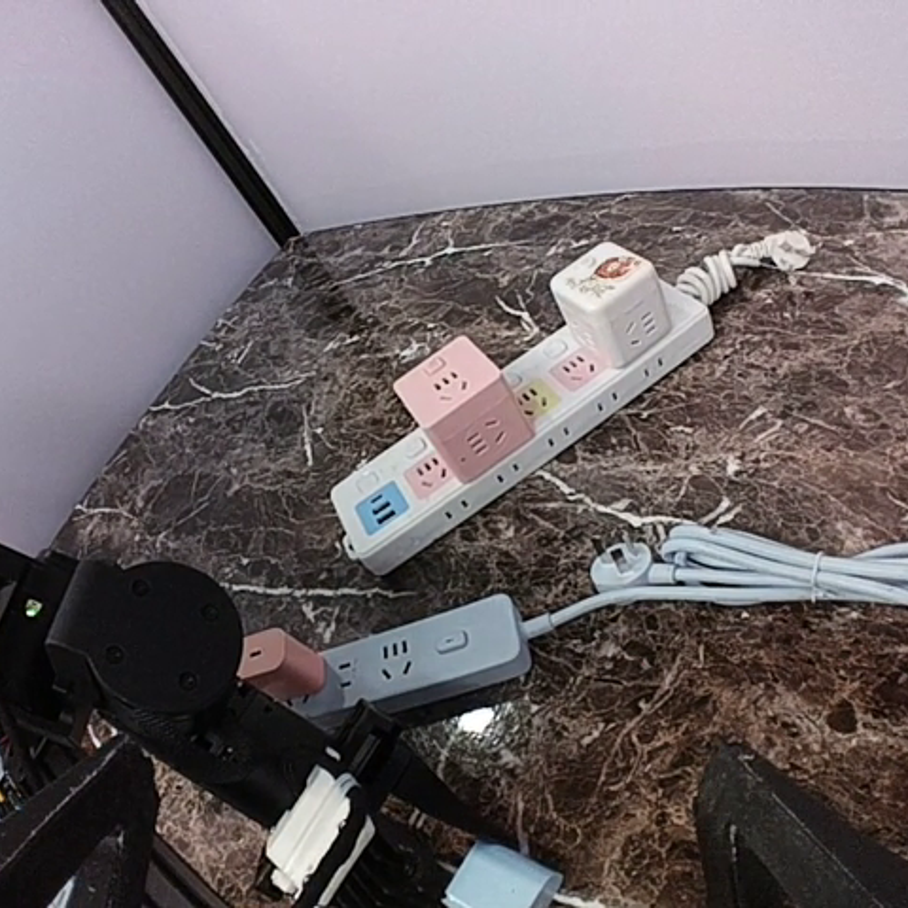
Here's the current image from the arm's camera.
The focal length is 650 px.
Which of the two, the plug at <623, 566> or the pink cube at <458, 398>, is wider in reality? the pink cube
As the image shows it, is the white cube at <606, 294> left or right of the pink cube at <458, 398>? right
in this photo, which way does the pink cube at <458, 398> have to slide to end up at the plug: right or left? right
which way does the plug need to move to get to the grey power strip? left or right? left
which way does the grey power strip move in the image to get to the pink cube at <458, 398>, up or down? up
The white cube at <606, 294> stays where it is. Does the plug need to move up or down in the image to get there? up
